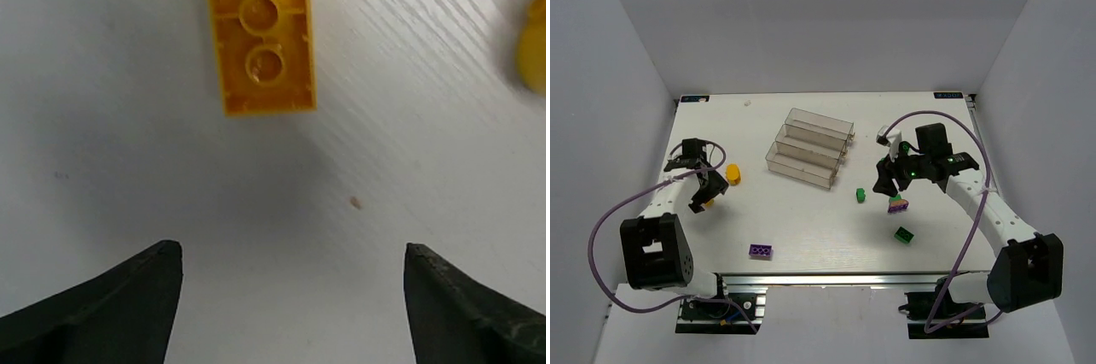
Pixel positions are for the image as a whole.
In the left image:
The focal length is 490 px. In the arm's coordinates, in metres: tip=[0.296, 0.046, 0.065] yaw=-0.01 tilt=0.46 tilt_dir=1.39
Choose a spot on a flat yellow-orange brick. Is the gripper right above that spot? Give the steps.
Flat yellow-orange brick: at (257, 6)
Going straight down, the gripper lands at: (285, 182)
Gap right in the picture ≈ -0.008 m
Gap up in the picture ≈ 0.068 m
Picture right, in the arm's axes = (cos(yaw), sin(yaw)) = (cos(-0.01), sin(-0.01)) = (1.000, -0.010)
Picture up, in the arm's axes = (-sin(yaw), cos(yaw)) = (0.010, 1.000)
Move = gap right * picture right + gap up * picture up = -0.008 * (1.000, -0.010) + 0.068 * (0.010, 1.000) = (-0.007, 0.068) m
Goal = tip + move = (0.296, 0.046) + (-0.007, 0.068) = (0.289, 0.114) m
Length of the move = sqrt((-0.007)^2 + 0.068^2) = 0.068 m
Lined up (within 0.02 m)? 0.068 >= 0.02, so no
